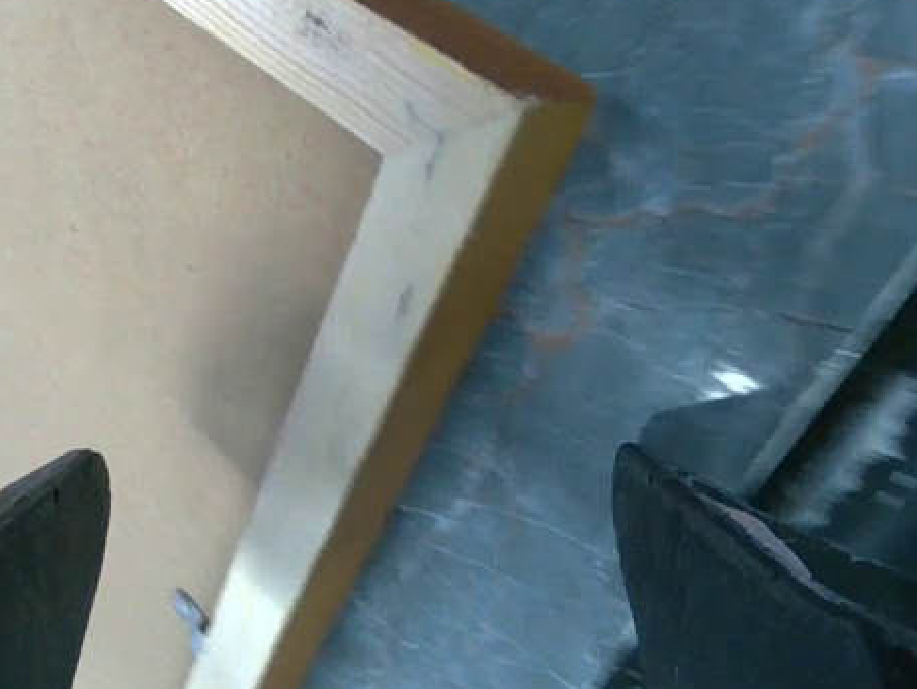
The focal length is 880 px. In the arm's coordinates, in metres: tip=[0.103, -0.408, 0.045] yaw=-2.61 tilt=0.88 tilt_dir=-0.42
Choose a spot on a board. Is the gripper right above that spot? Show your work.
Board: pixel (41, 195)
Where the gripper would land: (385, 458)
Error right in the image ≈ -0.106 m
Error up in the image ≈ 0.046 m
Image right, in the arm's axes = (cos(yaw), sin(yaw)) = (cos(-2.61), sin(-2.61)) = (-0.862, -0.507)
Image up, in the arm's axes = (-sin(yaw), cos(yaw)) = (0.507, -0.862)
Move = error right × image right + error up × image up = -0.106 × (-0.862, -0.507) + 0.046 × (0.507, -0.862) = (0.115, 0.014) m
Goal = tip + move = (0.103, -0.408) + (0.115, 0.014) = (0.218, -0.394) m
Distance to move = √(0.115² + 0.014²) = 0.116 m
Lined up (within 0.02 m)? 0.116 ≥ 0.02, so no
